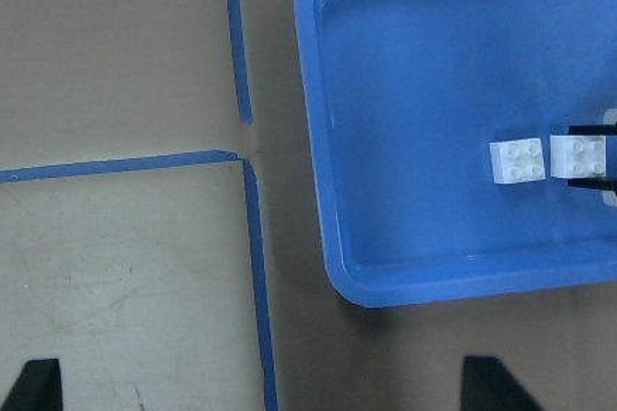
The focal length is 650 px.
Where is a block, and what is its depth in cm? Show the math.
Location: (516, 158)
Edge pixels: (515, 140), (519, 182)
Size in the image = sqrt((519 - 515)^2 + (182 - 140)^2) = 42 px
Physical size: about 3.2 cm
Distance = focal length * physical size / size in the image = 650 * 3.2 / 42 = 49.5 cm
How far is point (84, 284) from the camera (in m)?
0.525
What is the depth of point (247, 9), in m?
0.527
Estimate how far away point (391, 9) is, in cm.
52.3
